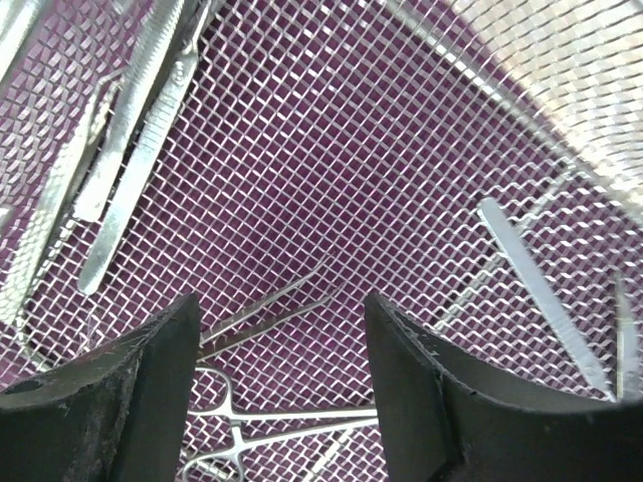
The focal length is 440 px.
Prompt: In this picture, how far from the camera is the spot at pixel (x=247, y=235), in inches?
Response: Its depth is about 7.1 in.

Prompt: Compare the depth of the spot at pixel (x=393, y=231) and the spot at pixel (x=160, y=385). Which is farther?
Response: The spot at pixel (x=393, y=231) is further away.

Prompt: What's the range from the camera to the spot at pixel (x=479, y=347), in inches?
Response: Close to 8.0 in.

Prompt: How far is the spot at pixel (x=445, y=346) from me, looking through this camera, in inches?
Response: 3.9 in, roughly.

